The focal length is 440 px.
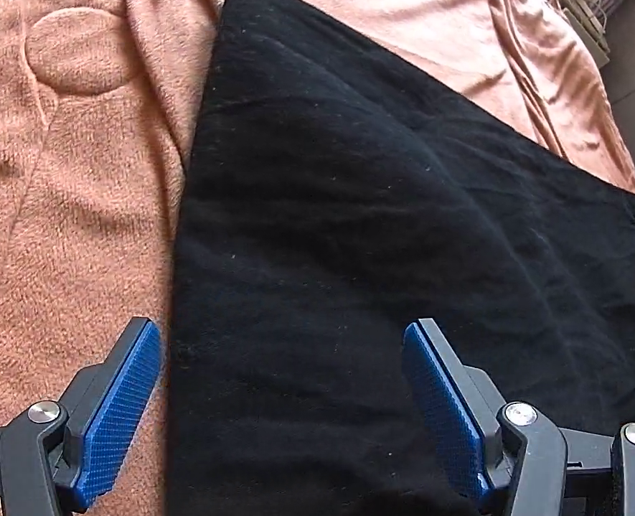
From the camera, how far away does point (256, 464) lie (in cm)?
12.4

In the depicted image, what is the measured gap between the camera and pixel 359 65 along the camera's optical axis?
21.2 centimetres

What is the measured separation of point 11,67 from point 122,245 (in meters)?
0.087

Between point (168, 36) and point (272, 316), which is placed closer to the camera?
point (272, 316)

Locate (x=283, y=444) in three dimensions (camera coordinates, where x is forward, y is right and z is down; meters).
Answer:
(0.129, -0.009, 0.059)

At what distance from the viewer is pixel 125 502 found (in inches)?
4.47

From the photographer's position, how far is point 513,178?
26.2 cm

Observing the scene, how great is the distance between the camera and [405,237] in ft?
0.603

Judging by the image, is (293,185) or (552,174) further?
(552,174)

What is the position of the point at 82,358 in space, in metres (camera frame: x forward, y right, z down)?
(0.124, -0.073, 0.034)

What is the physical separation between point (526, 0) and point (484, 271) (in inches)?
20.75

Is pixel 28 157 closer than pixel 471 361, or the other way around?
pixel 28 157

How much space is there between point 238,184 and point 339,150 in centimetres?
4.8

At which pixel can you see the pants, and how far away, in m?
[388, 227], 0.181 m

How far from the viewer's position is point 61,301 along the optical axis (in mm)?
125

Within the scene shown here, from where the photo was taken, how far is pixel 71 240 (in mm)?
133

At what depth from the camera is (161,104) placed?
0.542 feet

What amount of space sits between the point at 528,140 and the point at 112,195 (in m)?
0.289
